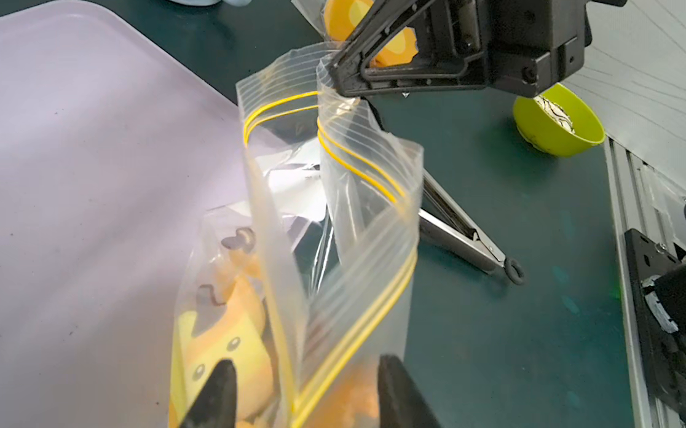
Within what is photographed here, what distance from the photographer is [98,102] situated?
28.1 centimetres

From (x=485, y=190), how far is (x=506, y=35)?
0.263 m

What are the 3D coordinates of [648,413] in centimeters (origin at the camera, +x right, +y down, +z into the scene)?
(24.0, 14.4, 37.7)

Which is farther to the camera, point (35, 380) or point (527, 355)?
point (527, 355)

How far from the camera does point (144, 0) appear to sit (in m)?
0.365

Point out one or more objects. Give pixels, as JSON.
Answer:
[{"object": "bag", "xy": [337, 201]}]

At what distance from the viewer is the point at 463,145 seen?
47.1cm

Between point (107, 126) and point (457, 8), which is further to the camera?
point (107, 126)

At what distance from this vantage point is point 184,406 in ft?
0.514

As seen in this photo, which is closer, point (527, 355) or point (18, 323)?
point (18, 323)

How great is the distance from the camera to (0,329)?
0.193 m

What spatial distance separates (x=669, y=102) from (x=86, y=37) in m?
0.736

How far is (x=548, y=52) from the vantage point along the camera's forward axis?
18.5 cm

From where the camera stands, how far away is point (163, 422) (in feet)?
0.687

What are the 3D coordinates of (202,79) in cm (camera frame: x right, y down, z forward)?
(-12.4, -11.2, 34.3)

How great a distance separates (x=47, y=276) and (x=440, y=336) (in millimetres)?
252

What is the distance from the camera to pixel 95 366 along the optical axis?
8.09 inches

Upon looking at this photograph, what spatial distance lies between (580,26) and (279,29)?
1.079 feet
